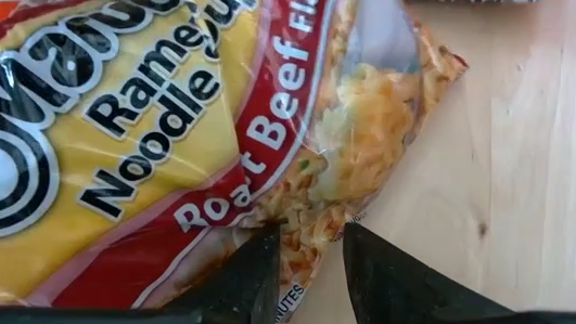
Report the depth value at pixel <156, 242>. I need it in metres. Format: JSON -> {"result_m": 0.079}
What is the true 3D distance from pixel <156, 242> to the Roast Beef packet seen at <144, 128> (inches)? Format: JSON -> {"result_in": 1.0}
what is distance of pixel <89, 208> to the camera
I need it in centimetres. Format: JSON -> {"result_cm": 7.0}
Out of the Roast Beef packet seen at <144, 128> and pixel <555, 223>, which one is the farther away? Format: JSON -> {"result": "pixel <555, 223>"}
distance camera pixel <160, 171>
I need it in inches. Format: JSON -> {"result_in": 3.0}
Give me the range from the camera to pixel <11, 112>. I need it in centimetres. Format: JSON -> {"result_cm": 6.5}
